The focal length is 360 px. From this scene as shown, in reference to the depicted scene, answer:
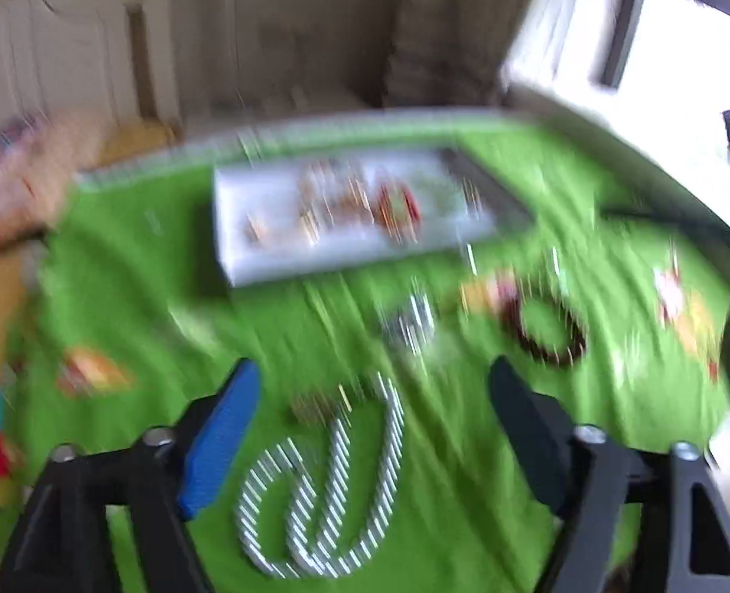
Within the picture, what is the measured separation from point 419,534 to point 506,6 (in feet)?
2.69

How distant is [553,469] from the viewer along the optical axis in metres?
0.06

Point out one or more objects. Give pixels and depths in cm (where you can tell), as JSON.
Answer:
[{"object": "coiled pearl necklace", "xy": [329, 501]}, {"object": "green cloth", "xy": [435, 560], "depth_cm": 15.8}]

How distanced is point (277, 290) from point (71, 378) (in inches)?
7.10

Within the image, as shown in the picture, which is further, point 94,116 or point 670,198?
point 94,116

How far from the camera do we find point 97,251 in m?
0.28

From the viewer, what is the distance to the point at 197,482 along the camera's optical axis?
7.0cm

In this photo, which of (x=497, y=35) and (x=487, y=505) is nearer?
(x=487, y=505)

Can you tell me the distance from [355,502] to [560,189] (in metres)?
0.43

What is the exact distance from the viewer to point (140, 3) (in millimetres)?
571

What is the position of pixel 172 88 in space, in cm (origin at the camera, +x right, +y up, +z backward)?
(-55.6, 57.7, -80.4)

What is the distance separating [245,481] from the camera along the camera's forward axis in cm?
18.3

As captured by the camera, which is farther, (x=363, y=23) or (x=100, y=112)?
(x=363, y=23)

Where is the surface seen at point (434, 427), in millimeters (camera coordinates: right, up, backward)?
(42, -82, -213)

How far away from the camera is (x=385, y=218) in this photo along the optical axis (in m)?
0.33

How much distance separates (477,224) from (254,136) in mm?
324

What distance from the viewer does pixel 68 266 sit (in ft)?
0.89

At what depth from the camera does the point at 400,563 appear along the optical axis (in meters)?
0.16
